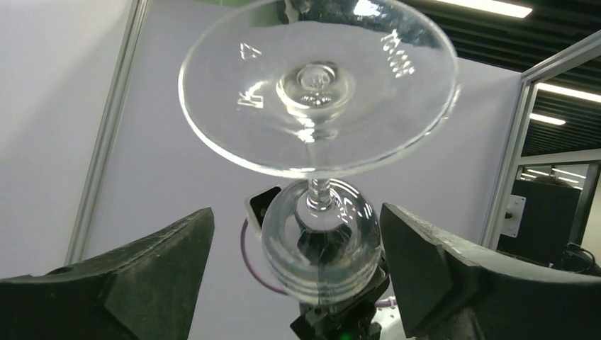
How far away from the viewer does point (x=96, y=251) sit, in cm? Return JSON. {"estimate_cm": 83.3}
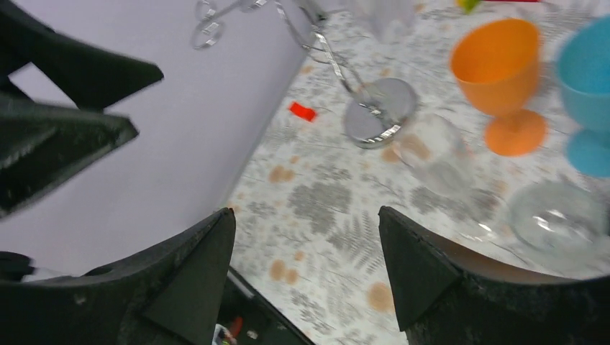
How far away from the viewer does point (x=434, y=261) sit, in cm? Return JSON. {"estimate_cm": 8.5}
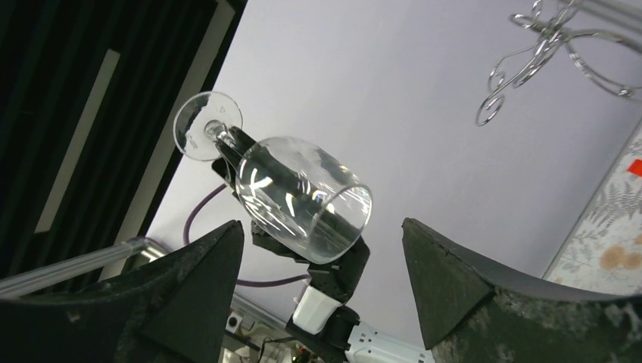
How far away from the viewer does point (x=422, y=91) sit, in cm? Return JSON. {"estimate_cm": 79.7}
